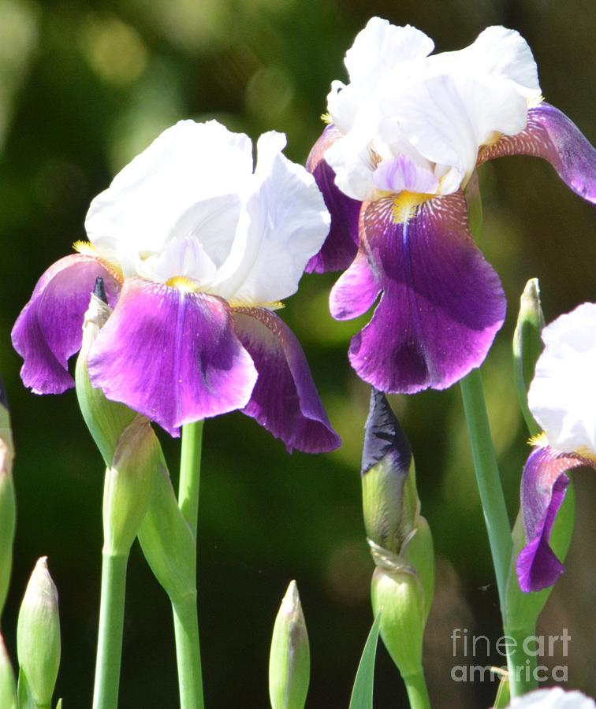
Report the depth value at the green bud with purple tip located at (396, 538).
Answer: In this image, the depth of the green bud with purple tip located at (396, 538) is roughly 512 mm.
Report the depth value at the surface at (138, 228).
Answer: In this image, the depth of the surface at (138, 228) is roughly 484 mm.
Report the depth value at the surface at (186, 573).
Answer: In this image, the depth of the surface at (186, 573) is roughly 501 mm.
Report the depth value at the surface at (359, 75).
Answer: In this image, the depth of the surface at (359, 75) is roughly 491 mm.
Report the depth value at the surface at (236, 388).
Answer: In this image, the depth of the surface at (236, 388) is roughly 460 mm.
